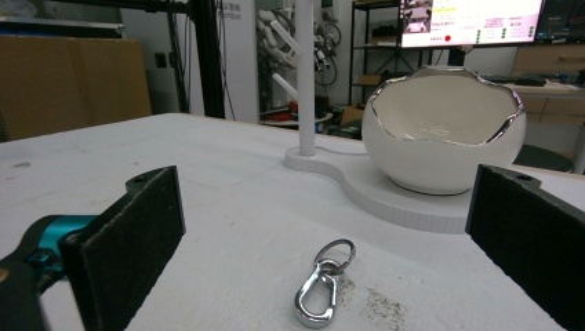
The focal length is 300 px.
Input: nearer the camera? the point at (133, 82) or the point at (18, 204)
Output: The point at (18, 204), I think.
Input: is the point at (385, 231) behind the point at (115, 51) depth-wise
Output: no
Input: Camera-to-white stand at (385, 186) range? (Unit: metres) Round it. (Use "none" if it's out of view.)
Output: Approximately 0.29 m.
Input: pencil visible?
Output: no
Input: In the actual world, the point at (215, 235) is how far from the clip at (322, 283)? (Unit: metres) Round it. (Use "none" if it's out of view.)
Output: Best guess: 0.10 m.
